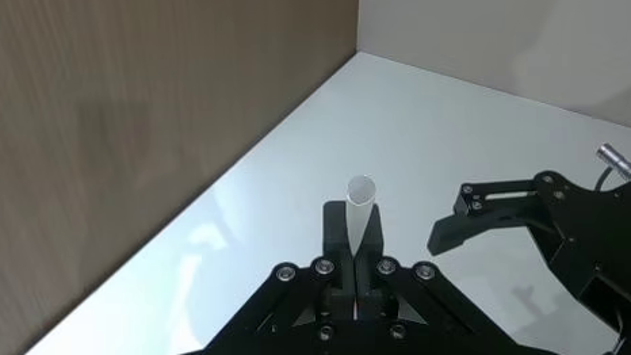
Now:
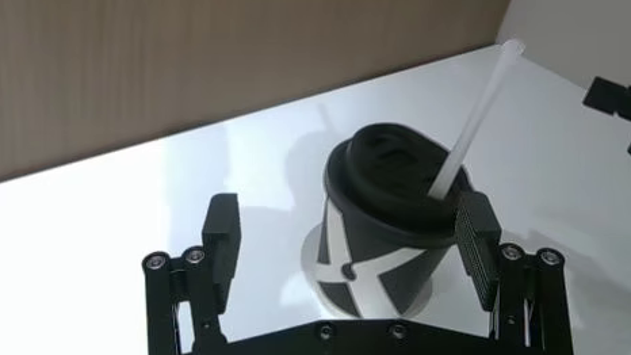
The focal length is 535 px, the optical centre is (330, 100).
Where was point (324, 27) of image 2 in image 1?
[182, 135]
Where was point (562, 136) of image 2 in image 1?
[435, 140]
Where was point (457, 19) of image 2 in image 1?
[312, 52]
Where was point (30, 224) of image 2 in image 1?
out of view
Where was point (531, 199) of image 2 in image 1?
[419, 229]
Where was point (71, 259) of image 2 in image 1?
out of view
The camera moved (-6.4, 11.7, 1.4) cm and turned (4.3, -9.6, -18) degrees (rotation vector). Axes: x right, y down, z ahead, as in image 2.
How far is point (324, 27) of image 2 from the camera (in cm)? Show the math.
Same point in image 1: (182, 135)
Lens distortion: small
Without the rotation = (182, 135) rotated by (-4.3, 9.6, 18) degrees = (264, 141)
Parallax in y = 141 - 27 = 114 px
Pixels from centre = 141 - 100 = 41 px
Depth = (focal length * move down - pixels from centre * move ahead) / parallax = (535 * 11.7 - 41 * 1.4) / 114 = (6259.5 - 57.4) / 114 = 6202.1 / 114 = 54.4 cm
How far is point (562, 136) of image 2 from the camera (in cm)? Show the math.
Same point in image 1: (435, 140)
Lens distortion: small
Without the rotation = (435, 140) rotated by (-4.3, 9.6, 18) degrees = (507, 230)
Parallax in y = 230 - 136 = 94 px
Pixels from centre = 230 - 100 = 130 px
Depth = (focal length * move down - pixels from centre * move ahead) / parallax = (535 * 11.7 - 130 * 1.4) / 94 = (6259.5 - 182) / 94 = 6077.5 / 94 = 64.7 cm
